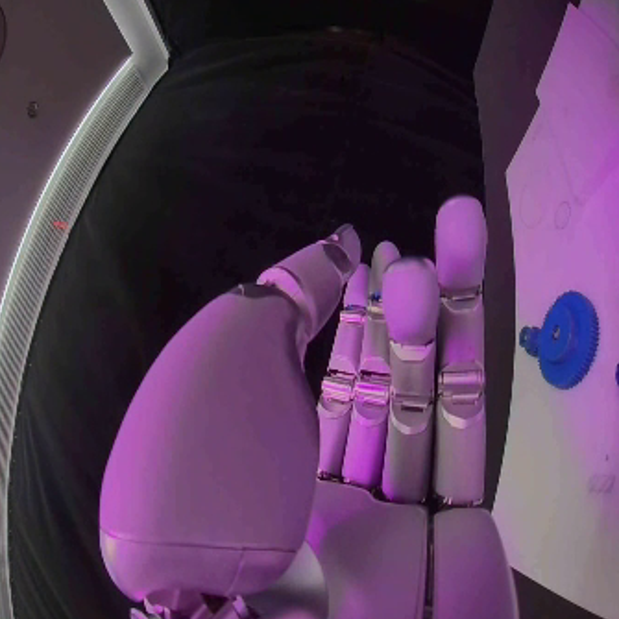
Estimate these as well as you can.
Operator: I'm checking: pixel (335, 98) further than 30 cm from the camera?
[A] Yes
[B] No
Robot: A
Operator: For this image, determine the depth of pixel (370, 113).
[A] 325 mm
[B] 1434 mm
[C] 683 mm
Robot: C
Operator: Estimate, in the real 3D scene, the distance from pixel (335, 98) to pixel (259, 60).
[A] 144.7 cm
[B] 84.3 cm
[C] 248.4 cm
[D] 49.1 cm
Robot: D
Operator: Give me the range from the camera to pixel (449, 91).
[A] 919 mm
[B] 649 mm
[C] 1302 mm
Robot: B
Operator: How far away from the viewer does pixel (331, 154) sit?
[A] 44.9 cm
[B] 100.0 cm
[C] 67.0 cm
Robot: C
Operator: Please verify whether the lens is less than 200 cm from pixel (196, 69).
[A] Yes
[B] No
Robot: A
